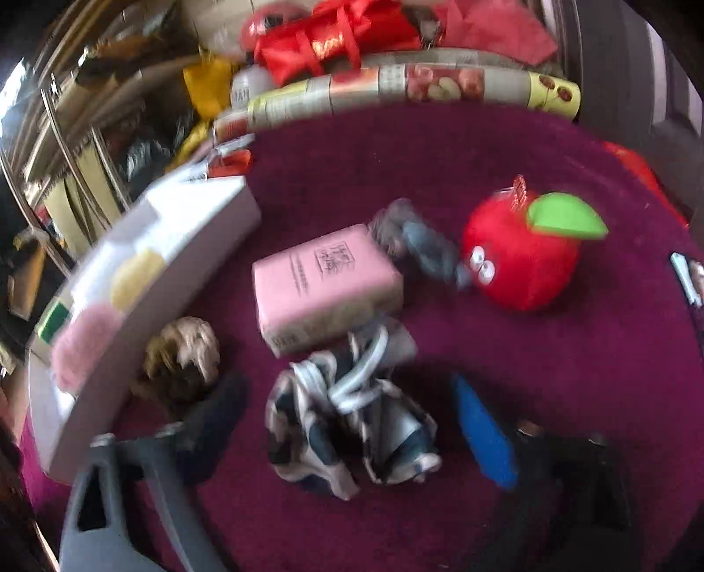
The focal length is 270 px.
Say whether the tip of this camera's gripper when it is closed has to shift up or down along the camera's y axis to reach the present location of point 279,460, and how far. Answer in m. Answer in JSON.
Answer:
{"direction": "down", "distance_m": 0.020}

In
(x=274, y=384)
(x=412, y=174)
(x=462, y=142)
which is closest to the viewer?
(x=274, y=384)

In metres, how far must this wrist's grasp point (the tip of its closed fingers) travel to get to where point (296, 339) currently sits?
0.031

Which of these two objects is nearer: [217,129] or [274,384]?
[274,384]

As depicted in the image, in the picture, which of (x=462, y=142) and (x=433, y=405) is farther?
(x=462, y=142)

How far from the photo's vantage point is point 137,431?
0.118 m

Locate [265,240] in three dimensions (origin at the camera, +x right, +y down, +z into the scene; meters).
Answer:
(-0.069, -0.047, 0.213)

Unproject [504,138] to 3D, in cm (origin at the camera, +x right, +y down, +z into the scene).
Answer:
(20.9, -21.4, 27.4)

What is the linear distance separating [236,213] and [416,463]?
0.703 feet

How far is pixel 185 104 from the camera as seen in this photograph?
77.8 centimetres

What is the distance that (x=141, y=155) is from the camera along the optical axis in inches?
26.26

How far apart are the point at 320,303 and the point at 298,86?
1.954 ft

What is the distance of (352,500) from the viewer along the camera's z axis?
0.289 feet

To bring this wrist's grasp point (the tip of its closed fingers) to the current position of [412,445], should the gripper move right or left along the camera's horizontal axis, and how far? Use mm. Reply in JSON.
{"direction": "right", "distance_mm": 19}

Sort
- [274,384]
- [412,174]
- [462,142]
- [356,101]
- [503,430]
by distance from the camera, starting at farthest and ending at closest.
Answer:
[356,101], [462,142], [412,174], [274,384], [503,430]

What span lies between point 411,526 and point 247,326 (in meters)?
0.139

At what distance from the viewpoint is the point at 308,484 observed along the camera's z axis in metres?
0.076

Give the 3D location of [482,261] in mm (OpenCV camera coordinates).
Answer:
(66, -18, 123)

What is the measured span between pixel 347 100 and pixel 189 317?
524mm

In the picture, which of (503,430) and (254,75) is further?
(254,75)

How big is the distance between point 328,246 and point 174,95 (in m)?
1.277

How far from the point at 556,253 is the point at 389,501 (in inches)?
5.10

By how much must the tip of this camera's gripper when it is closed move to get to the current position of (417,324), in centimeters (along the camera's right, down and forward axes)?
(3.4, -2.3, 0.8)

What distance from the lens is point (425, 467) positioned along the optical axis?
0.224 ft

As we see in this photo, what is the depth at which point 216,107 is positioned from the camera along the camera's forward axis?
0.662 metres

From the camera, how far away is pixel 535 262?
3.97 inches

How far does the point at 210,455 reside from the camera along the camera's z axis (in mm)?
66
